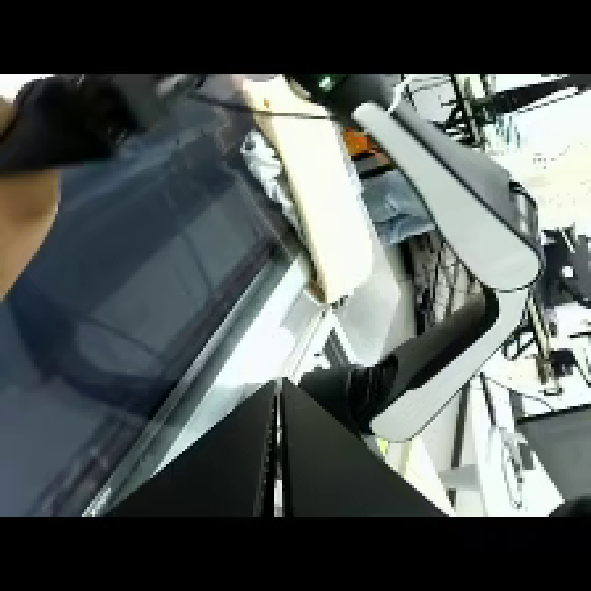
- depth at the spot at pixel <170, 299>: 637 millimeters.
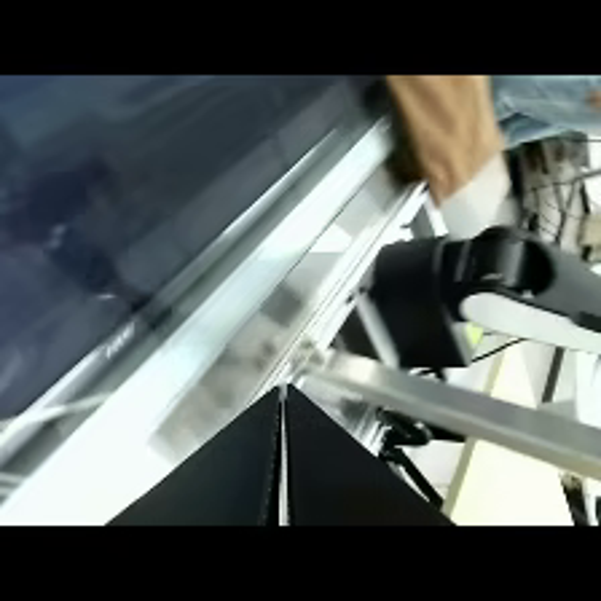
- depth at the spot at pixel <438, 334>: 633 millimeters.
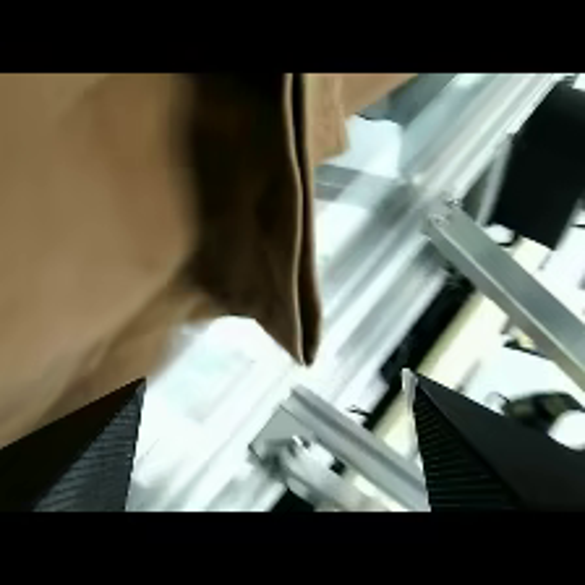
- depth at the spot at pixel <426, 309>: 610 millimeters.
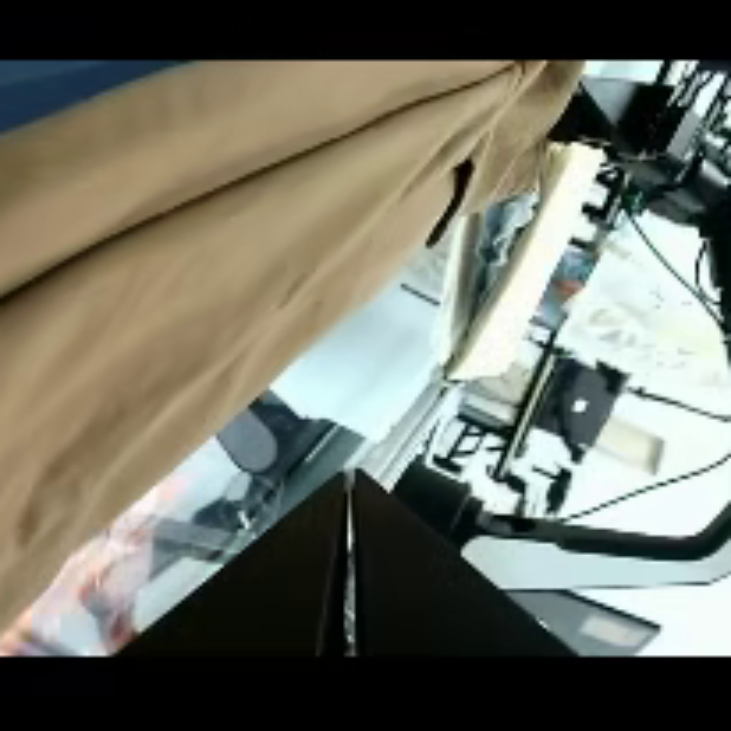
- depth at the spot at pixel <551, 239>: 953 millimeters.
